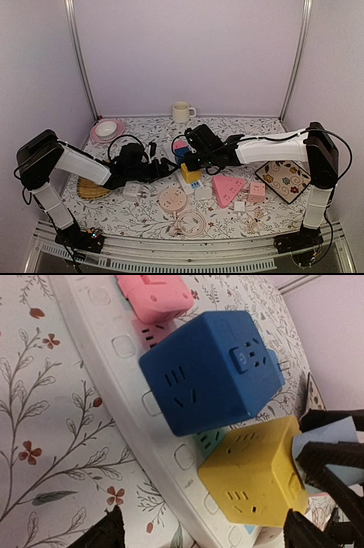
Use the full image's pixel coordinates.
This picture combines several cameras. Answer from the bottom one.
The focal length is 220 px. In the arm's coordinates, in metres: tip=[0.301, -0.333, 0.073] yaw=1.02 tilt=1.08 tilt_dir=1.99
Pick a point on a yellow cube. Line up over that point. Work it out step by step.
Yellow cube: at (253, 471)
Where the gripper would land: (133, 512)
Gap right in the picture ≈ 0.034 m
Gap up in the picture ≈ 0.027 m
Picture right, in the arm's axes = (cos(yaw), sin(yaw)) = (cos(1.02), sin(1.02)) = (0.523, 0.852)
Picture up, in the arm's axes = (-sin(yaw), cos(yaw)) = (-0.852, 0.523)
Move = gap right × picture right + gap up × picture up = 0.034 × (0.523, 0.852) + 0.027 × (-0.852, 0.523) = (-0.005, 0.043) m
New position = tip + move = (0.301, -0.333) + (-0.005, 0.043) = (0.296, -0.290) m
Length of the move = √((-0.005)² + 0.043²) = 0.043 m
Already lined up (within 0.02 m)? 0.043 ≥ 0.02, so no
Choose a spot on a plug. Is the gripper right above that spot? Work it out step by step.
Plug: at (329, 435)
Where the gripper would land: (133, 512)
Gap right in the picture ≈ 0.054 m
Gap up in the picture ≈ 0.044 m
Picture right, in the arm's axes = (cos(yaw), sin(yaw)) = (cos(1.02), sin(1.02)) = (0.523, 0.852)
Picture up, in the arm's axes = (-sin(yaw), cos(yaw)) = (-0.852, 0.523)
Move = gap right × picture right + gap up × picture up = 0.054 × (0.523, 0.852) + 0.044 × (-0.852, 0.523) = (-0.009, 0.069) m
New position = tip + move = (0.301, -0.333) + (-0.009, 0.069) = (0.292, -0.264) m
Length of the move = √((-0.009)² + 0.069²) = 0.070 m
Lined up (within 0.02 m)? 0.070 ≥ 0.02, so no
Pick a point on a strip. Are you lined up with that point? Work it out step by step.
Strip: at (116, 371)
Where the gripper would land: (133, 512)
Gap right in the picture ≈ -0.036 m
Gap up in the picture ≈ 0.082 m
Picture right, in the arm's axes = (cos(yaw), sin(yaw)) = (cos(1.02), sin(1.02)) = (0.523, 0.852)
Picture up, in the arm's axes = (-sin(yaw), cos(yaw)) = (-0.852, 0.523)
Move = gap right × picture right + gap up × picture up = -0.036 × (0.523, 0.852) + 0.082 × (-0.852, 0.523) = (-0.089, 0.012) m
New position = tip + move = (0.301, -0.333) + (-0.089, 0.012) = (0.212, -0.321) m
Length of the move = √((-0.089)² + 0.012²) = 0.090 m
Lined up (within 0.02 m)? 0.090 ≥ 0.02, so no
